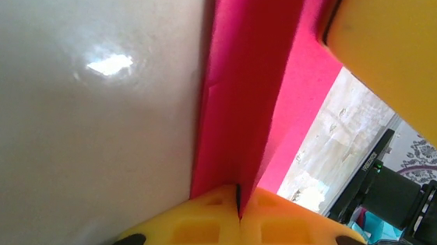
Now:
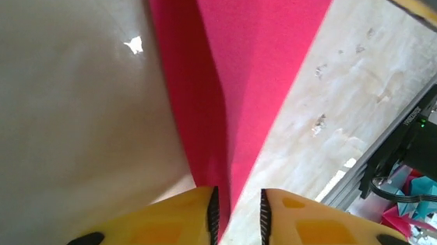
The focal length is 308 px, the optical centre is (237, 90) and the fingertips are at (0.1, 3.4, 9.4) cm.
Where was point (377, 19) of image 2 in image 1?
[348, 100]
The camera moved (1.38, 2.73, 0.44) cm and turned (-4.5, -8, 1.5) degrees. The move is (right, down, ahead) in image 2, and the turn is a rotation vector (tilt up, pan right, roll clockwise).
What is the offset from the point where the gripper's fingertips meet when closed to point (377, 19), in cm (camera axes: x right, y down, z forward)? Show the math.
Match in image 1: (348, 100)
Lens distortion: small
Corrected for the turn = (348, 100) rotated by (4.5, 8, -1.5) degrees = (400, 72)
Parallax in y = 72 - 19 = 53 px
Pixels from centre = 72 - 90 = -18 px
Depth = (focal length * move down - pixels from centre * move ahead) / parallax = (308 * 2.73 - (-18) * 0.44) / 53 = (840.84 - (-7.92)) / 53 = 848.76 / 53 = 16.0 cm
Right of the camera = (x - centre x) * depth / focal length = (377 - 237) * 16.0 / 308 = 7.3 cm
Down from the camera = (y - centre y) * depth / focal length = (19 - 90) * 16.0 / 308 = -3.7 cm
From the fingertips = (right, down, depth) - fingertips = (7.3, -3.7, 16.0) - (0.1, 3.4, 9.4) = (7.2, -7.1, 6.6) cm
Would closing now pinch that exact spot? no
